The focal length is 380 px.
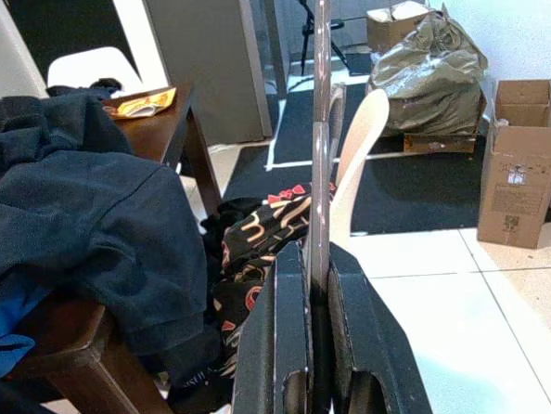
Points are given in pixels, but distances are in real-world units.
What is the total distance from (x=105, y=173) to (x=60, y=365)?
17.9 centimetres

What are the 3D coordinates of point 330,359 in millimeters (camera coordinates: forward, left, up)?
(76, -11, -31)

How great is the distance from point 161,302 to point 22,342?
108 mm

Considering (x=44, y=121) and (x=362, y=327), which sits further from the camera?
(x=44, y=121)

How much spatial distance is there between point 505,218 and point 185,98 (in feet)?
3.210

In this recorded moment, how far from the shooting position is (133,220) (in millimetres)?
340

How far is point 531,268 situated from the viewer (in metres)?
1.071

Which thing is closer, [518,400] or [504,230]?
[518,400]

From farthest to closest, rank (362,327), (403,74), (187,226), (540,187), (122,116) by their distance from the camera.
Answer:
(403,74) → (540,187) → (122,116) → (187,226) → (362,327)

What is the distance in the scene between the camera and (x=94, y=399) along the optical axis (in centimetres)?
31.1

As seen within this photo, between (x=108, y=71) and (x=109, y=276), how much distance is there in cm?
120.8

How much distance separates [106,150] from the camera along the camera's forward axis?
1.627 ft

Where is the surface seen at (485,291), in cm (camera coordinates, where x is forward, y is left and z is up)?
(104.0, -58.7, -23.8)

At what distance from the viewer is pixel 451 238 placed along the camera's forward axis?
1238 mm

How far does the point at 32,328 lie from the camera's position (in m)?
0.298

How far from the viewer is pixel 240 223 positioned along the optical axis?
547mm

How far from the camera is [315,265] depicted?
0.288ft

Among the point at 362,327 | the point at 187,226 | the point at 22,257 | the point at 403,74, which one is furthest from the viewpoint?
the point at 403,74

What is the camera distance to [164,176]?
399mm

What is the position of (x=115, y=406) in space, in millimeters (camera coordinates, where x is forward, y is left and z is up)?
(323, 137, -170)

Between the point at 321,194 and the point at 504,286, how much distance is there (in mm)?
1159

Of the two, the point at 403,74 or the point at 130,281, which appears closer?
the point at 130,281

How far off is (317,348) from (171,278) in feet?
1.022
